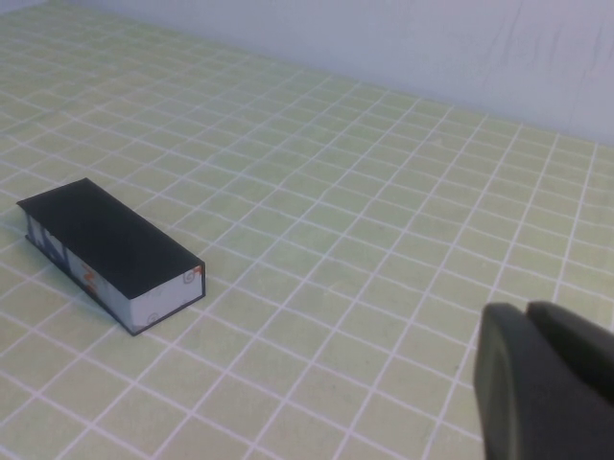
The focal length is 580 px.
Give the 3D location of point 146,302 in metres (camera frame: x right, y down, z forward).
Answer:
(-0.114, 0.043, 0.418)

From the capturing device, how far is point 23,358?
1.334 feet

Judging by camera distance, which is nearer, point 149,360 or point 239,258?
point 149,360

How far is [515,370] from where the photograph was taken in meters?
0.07

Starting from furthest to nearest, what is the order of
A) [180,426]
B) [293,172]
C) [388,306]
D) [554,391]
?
[293,172] > [388,306] > [180,426] > [554,391]

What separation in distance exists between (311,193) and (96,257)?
24.9cm

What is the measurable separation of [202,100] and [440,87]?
32.9 centimetres

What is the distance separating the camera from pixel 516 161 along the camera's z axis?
707 mm

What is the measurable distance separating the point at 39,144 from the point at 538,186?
22.03 inches

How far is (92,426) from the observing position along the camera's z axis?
36.9cm

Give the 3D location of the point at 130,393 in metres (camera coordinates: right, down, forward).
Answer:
(-0.116, 0.101, 0.392)

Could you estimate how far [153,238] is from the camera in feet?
1.50

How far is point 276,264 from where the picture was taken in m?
0.51

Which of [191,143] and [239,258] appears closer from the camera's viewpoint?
[239,258]

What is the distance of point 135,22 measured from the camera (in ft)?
3.33

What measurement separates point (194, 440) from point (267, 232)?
229 millimetres

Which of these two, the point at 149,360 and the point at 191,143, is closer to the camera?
the point at 149,360

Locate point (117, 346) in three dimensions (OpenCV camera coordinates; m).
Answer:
(-0.135, 0.075, 0.422)

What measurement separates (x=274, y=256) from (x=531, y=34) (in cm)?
45.2

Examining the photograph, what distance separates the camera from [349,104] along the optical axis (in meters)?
0.81

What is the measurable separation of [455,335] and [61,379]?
0.949ft

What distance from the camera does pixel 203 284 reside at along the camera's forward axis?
460 mm

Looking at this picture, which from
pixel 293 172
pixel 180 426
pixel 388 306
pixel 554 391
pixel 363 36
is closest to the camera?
pixel 554 391
